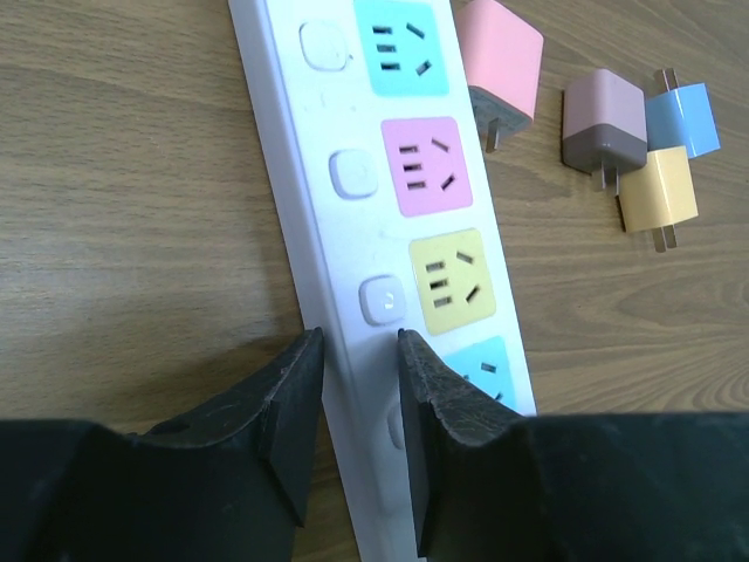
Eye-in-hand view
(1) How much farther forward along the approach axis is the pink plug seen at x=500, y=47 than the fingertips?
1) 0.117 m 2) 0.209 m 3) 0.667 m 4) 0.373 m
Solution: 1
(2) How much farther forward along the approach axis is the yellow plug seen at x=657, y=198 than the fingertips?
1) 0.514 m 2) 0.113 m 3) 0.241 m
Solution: 2
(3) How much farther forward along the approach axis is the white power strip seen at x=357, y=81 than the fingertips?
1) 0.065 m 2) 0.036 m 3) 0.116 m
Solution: 1
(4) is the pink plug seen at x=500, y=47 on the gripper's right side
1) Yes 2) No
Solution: 1
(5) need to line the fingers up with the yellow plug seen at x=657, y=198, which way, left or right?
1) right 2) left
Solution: 1
